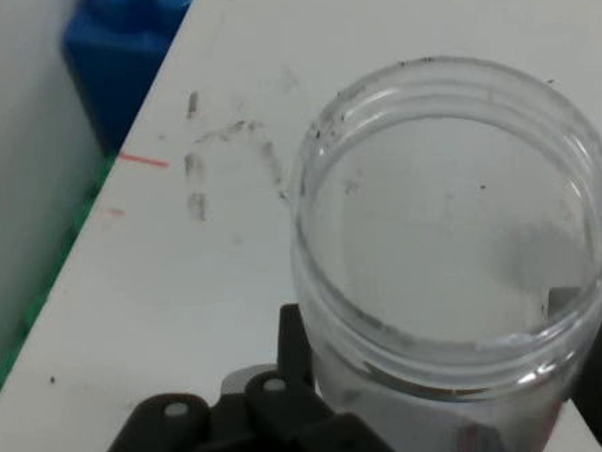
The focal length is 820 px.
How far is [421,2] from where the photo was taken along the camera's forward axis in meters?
0.58

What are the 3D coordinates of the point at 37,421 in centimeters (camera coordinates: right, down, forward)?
(-13.4, 10.0, 42.2)

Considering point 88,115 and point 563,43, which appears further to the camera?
point 88,115

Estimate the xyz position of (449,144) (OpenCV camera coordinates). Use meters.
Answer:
(0.032, -0.018, 0.177)

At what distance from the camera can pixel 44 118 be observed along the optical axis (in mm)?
687

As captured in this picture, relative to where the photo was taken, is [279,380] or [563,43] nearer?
[279,380]

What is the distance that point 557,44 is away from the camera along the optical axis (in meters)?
0.56

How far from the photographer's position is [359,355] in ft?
0.50

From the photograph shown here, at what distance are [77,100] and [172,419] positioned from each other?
2.109ft

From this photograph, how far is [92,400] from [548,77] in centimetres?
34.6

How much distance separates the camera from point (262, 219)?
486 mm

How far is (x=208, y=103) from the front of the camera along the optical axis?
21.05 inches

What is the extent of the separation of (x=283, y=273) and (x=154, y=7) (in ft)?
0.98

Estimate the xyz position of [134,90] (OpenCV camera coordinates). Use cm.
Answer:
(-14.3, -11.6, 71.3)

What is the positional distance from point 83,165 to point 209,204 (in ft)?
1.03

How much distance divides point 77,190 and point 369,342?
2.138ft

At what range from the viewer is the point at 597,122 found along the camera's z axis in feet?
1.70

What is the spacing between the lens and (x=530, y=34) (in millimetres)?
562

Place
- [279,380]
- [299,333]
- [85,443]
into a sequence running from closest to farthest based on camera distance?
[279,380] < [299,333] < [85,443]

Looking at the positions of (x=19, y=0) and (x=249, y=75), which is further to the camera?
(x=19, y=0)

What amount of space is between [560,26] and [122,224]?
321 mm

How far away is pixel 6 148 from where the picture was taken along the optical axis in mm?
642

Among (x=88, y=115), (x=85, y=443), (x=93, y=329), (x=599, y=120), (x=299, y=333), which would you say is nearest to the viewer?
(x=299, y=333)
